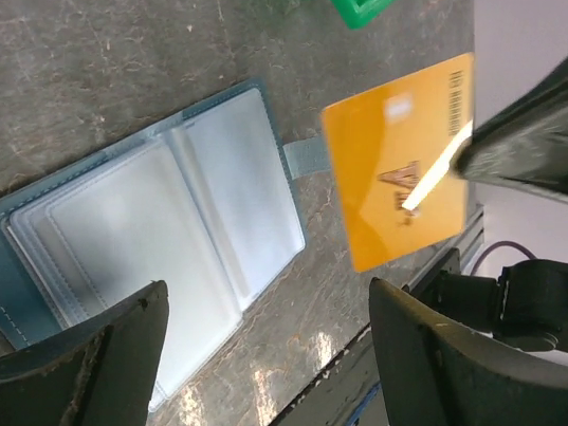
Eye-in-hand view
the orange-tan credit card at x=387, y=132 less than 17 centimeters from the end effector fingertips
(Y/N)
Y
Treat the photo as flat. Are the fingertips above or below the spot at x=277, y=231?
below
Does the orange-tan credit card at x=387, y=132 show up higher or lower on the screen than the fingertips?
higher
